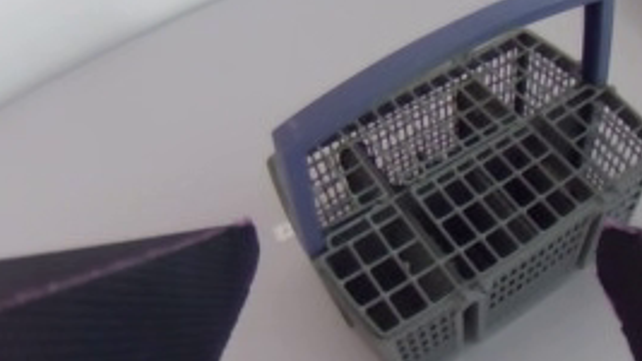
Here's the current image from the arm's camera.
<question>What's the distance from my viewpoint to the surface at (268, 352)? In mm, please.</question>
<answer>Looks like 406 mm.</answer>
<question>Would the surface at (510, 6) be more than 100 mm from the camera in this shot? Write 1 for yes and 0 for no.</question>
<answer>1</answer>
<question>Who is nearer to the camera, the surface at (412, 203) or the surface at (111, 200)?</question>
<answer>the surface at (412, 203)</answer>
<question>i need the depth for the surface at (465, 357)
In mm, please.</question>
<answer>Around 370 mm.</answer>
<question>Checking: how far is the surface at (458, 234) from my camera right now? In mm, please.</question>
<answer>Close to 308 mm.</answer>
<question>Check whether the distance from the camera to the surface at (335, 10) is below 400 mm. Write 1 for yes and 0 for no.</question>
<answer>0</answer>
<question>For the log: distance between the surface at (335, 10) and the surface at (412, 203)? In mm, please.</question>
<answer>About 382 mm apart.</answer>
